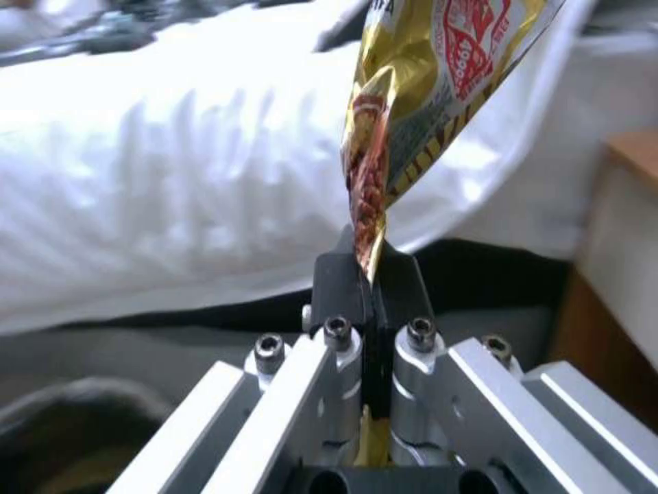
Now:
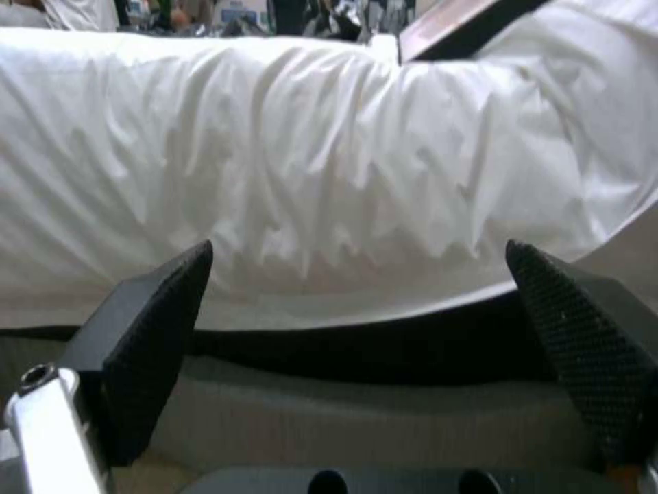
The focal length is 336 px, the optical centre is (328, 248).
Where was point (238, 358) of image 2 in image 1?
[215, 325]
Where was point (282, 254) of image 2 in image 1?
[222, 245]
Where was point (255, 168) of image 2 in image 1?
[189, 180]
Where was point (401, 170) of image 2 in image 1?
[305, 163]
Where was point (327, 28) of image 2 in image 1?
out of view
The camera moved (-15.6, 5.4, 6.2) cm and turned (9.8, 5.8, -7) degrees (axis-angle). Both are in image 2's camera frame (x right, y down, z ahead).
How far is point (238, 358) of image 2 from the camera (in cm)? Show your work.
In image 1: (215, 325)
Lens distortion: small, but non-square pixels can throw off triangulation
Depth by eye ≈ 52.9 cm
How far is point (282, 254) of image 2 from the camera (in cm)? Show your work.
In image 1: (222, 245)
Lens distortion: small
Without the rotation = (222, 245) rotated by (-9.8, -5.8, 7) degrees = (180, 288)
Parallax in x = 180 - 282 = -102 px
Pixels from centre = 180 - 328 = -148 px
Depth = (focal length × move right - pixels from centre × move ahead) / parallax = (336 × (-15.6) - (-148) × 6.2) / (-102) = (-5241.6 - (-917.6)) / (-102) = -4324 / (-102) = 42.4 cm
